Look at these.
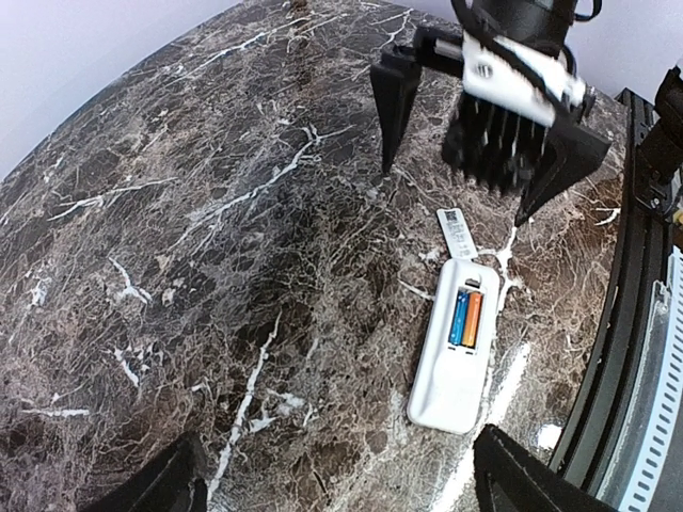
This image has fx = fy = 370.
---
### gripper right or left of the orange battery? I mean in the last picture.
left

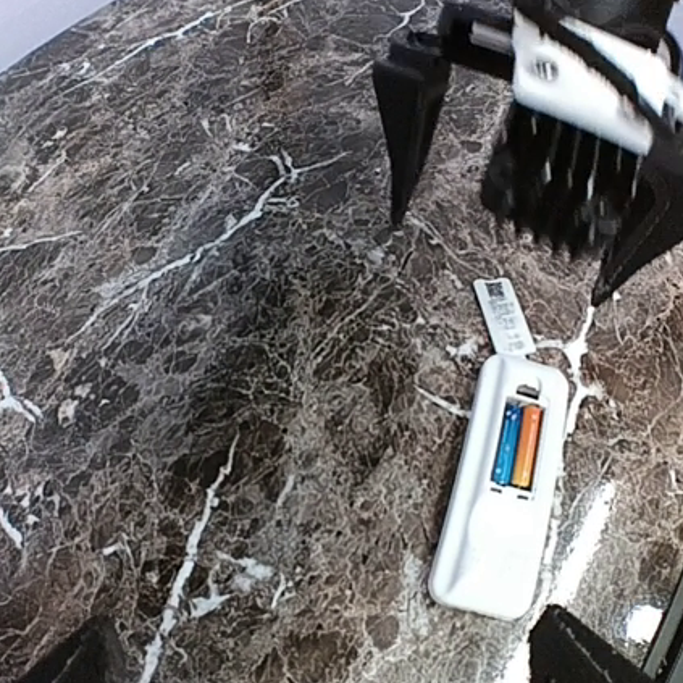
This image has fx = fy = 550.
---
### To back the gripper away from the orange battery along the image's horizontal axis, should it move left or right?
left

